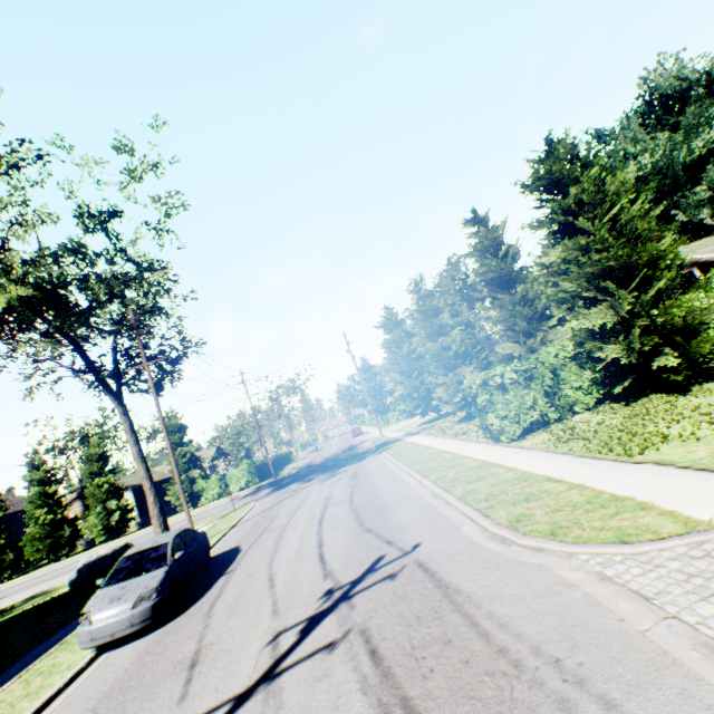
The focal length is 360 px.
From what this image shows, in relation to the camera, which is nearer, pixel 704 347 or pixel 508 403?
pixel 704 347

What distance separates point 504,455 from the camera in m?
11.5

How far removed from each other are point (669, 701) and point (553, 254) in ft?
43.6

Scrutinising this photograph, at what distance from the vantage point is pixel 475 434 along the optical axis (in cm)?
1797

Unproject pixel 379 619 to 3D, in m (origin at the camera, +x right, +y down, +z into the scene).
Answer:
(0.34, 3.89, 5.28)

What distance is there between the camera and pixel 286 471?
40.8m

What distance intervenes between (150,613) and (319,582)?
165 inches

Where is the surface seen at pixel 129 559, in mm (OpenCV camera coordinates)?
(-6230, 5557, 9797)

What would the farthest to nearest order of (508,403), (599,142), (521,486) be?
1. (599,142)
2. (508,403)
3. (521,486)

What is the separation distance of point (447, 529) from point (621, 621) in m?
4.23

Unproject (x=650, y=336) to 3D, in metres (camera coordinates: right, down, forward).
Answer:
(9.16, -0.64, 11.12)

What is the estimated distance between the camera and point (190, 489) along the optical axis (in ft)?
118

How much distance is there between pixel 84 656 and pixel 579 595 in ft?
33.6

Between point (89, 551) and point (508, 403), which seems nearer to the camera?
point (508, 403)

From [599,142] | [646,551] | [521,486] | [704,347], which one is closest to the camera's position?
[646,551]

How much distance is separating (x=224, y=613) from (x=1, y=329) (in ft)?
70.7

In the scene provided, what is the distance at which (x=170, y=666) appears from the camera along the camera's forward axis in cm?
628

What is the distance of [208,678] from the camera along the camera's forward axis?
5.44 m

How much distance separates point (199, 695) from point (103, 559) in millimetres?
17644

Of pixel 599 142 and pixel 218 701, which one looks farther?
pixel 599 142

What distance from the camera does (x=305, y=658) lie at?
501 centimetres

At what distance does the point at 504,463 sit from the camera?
1059 cm

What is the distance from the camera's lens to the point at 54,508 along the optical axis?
3616 cm
